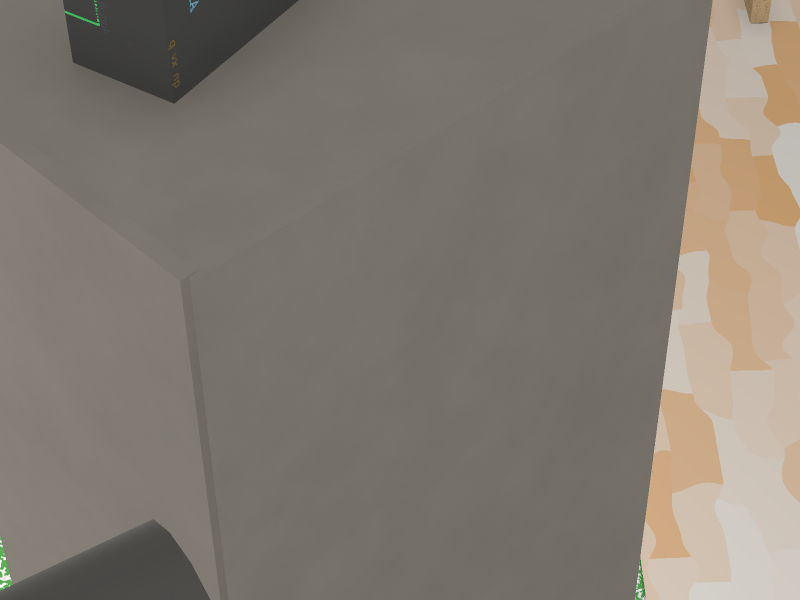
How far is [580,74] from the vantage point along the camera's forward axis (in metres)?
0.836

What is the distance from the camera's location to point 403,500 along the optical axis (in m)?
0.920

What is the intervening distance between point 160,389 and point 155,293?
61 mm

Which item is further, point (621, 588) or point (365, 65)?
point (621, 588)

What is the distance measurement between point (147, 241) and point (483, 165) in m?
0.170

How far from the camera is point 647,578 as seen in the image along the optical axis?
2.304 m

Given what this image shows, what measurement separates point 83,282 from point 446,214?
6.48 inches

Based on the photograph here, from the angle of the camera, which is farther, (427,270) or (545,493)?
(545,493)

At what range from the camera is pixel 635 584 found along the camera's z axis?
1205 mm

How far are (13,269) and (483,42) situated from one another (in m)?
0.241

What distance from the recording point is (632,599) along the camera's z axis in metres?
1.215

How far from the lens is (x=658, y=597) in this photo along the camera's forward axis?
2.282m

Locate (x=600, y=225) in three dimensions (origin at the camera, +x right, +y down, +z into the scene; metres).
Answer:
(0.103, -0.038, 0.922)

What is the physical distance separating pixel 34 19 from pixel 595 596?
21.46 inches

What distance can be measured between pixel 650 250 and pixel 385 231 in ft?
0.775

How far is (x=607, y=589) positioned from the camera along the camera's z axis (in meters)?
1.175

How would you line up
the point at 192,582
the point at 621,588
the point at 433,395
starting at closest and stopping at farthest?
the point at 192,582
the point at 433,395
the point at 621,588

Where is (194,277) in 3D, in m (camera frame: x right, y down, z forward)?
(-0.081, -0.009, 0.712)

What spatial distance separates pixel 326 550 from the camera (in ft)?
2.920

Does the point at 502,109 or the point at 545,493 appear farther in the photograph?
the point at 545,493

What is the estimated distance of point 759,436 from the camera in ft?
8.136

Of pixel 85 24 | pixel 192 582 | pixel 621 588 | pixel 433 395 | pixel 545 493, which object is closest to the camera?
pixel 192 582

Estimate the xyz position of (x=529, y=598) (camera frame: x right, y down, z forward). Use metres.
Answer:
(0.078, 0.181, 1.093)
